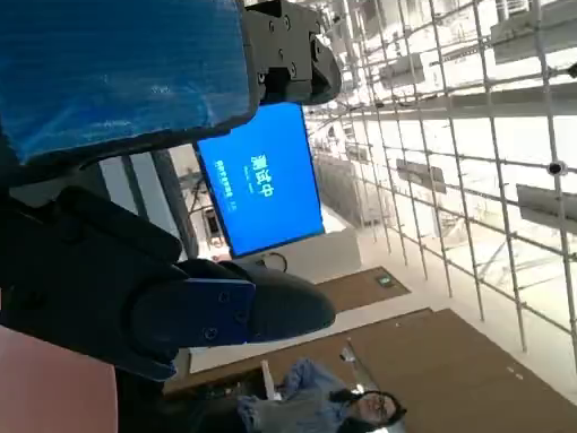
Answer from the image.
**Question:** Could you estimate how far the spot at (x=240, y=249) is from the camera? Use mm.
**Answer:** 1527

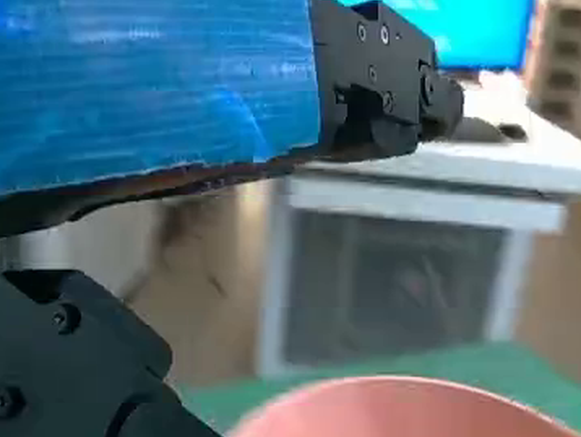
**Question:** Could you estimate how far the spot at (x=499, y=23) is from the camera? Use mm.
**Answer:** 1360

